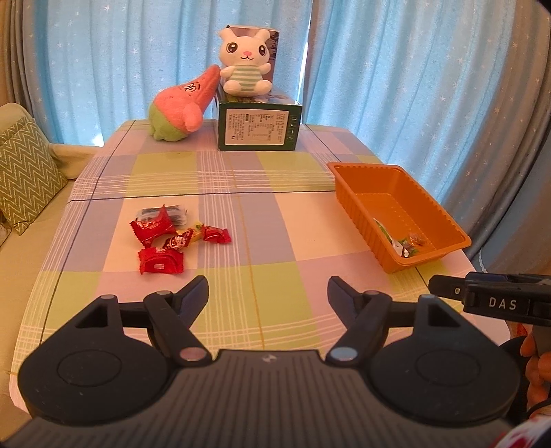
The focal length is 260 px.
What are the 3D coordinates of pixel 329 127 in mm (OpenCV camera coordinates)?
(215, -322, 864)

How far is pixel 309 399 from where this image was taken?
0.147 feet

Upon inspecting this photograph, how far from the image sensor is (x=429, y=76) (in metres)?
0.746

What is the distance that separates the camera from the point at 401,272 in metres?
0.389

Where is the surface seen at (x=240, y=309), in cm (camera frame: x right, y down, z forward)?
(-3.6, 11.6, 31.1)

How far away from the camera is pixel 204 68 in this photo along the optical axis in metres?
0.821

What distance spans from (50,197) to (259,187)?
0.976 m

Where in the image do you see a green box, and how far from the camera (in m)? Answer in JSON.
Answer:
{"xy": [260, 126], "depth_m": 0.595}

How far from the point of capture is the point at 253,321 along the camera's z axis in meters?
0.301

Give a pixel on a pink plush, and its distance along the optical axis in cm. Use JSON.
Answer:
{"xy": [183, 103], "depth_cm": 57.5}

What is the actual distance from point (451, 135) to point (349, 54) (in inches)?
21.32

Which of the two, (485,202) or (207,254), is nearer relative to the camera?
(207,254)

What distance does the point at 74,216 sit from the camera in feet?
1.241

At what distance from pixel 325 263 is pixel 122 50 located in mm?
1043

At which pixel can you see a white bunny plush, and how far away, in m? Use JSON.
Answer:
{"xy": [245, 65], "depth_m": 0.523}

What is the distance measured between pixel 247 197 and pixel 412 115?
32.08 inches

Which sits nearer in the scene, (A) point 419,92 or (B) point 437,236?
(B) point 437,236

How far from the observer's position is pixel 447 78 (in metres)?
0.725

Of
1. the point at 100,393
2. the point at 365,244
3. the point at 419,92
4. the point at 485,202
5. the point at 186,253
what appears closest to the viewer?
the point at 100,393

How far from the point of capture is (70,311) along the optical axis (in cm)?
25.2

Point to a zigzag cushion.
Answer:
(24, 172)
